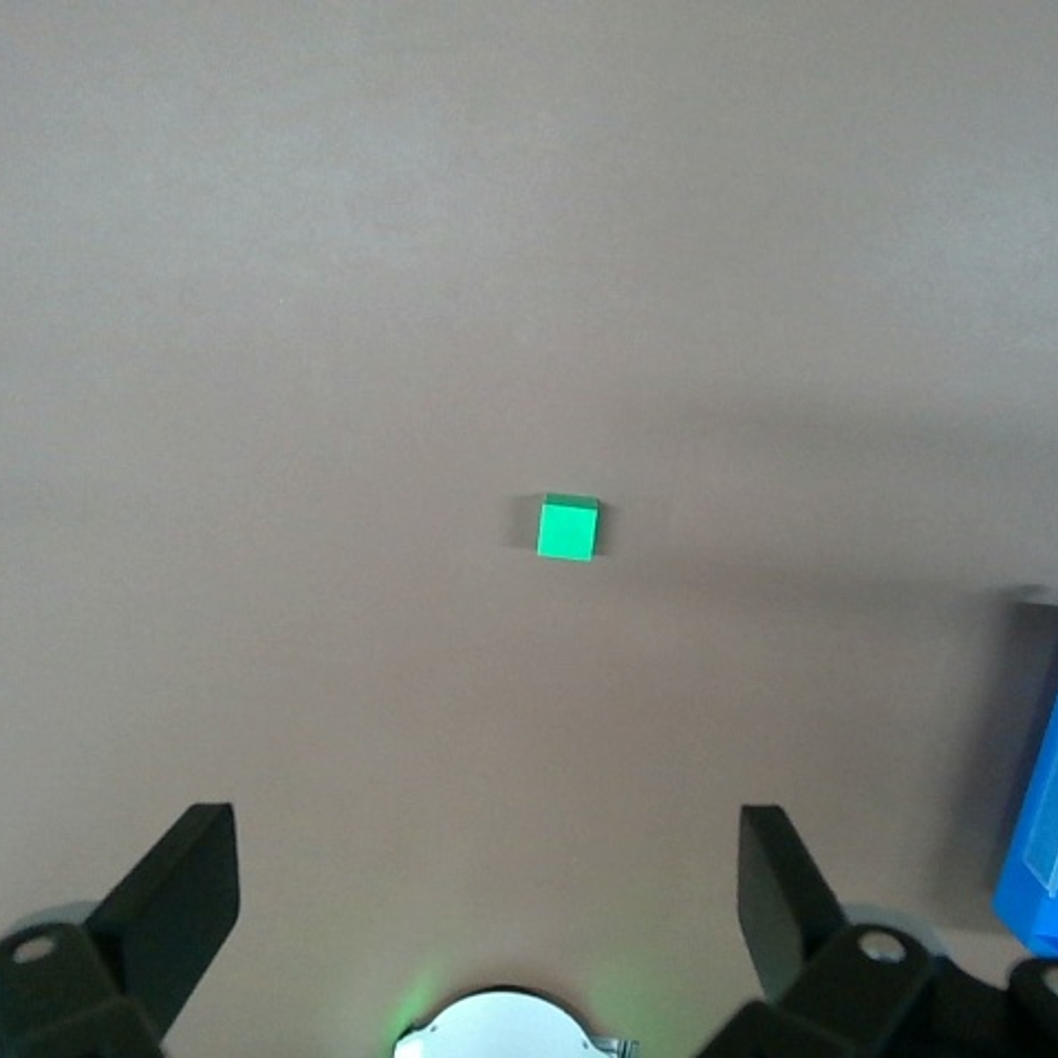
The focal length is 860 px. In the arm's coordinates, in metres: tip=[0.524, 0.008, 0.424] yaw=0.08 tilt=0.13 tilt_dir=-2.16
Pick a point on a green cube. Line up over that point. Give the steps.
Green cube: pixel (569, 516)
Spot straight below the gripper: (577, 519)
Offset right in the picture ≈ -0.005 m
Offset up in the picture ≈ 0.001 m
Picture right, in the arm's axes = (cos(yaw), sin(yaw)) = (cos(0.08), sin(0.08)) = (0.997, 0.080)
Picture up, in the arm's axes = (-sin(yaw), cos(yaw)) = (-0.080, 0.997)
Move = offset right · picture right + offset up · picture up = -0.005 · (0.997, 0.080) + 0.001 · (-0.080, 0.997) = (-0.005, 0.001) m
Goal = tip + move = (0.524, 0.008) + (-0.005, 0.001) = (0.519, 0.009) m
Distance to move = √((-0.005)² + 0.001²) = 0.005 m
Lined up to begin with (within 0.02 m)? 0.005 < 0.02, so yes
